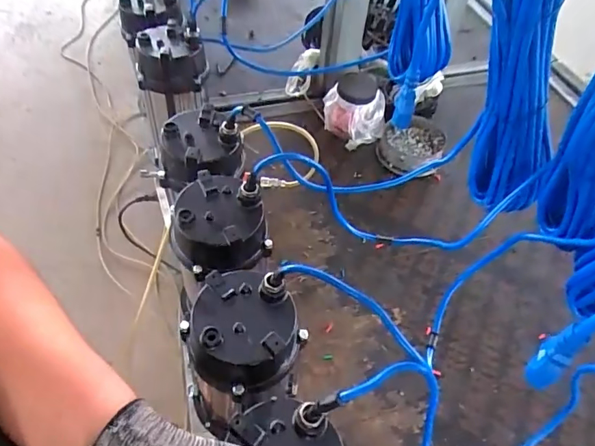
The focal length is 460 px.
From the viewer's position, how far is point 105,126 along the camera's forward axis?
80.81 inches

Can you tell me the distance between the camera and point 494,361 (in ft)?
2.440

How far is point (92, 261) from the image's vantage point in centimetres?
173.6

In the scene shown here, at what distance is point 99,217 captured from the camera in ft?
5.897

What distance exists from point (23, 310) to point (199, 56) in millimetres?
579

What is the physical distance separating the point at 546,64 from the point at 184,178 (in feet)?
1.479

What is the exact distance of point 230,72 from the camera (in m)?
1.131

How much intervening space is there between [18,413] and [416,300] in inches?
25.54

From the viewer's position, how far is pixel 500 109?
48.7cm

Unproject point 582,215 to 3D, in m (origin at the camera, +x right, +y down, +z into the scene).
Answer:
(0.273, -0.007, 0.441)

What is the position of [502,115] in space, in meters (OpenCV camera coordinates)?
(0.218, -0.114, 0.488)

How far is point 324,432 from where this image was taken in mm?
419

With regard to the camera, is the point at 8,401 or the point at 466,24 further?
the point at 466,24

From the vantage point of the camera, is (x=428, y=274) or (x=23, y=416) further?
(x=428, y=274)

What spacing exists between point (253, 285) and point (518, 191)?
12.35 inches

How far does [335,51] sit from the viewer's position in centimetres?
107.4

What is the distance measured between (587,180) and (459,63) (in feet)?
3.147

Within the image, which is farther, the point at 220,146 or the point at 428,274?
the point at 428,274

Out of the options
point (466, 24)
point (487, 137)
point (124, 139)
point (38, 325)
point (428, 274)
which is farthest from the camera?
point (124, 139)

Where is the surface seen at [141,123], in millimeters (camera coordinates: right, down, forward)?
(-698, -445, 2057)

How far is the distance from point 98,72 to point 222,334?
86.61 inches

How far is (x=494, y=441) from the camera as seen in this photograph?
0.663 m

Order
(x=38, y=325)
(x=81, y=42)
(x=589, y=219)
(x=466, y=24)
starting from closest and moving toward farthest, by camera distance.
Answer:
(x=38, y=325), (x=589, y=219), (x=466, y=24), (x=81, y=42)
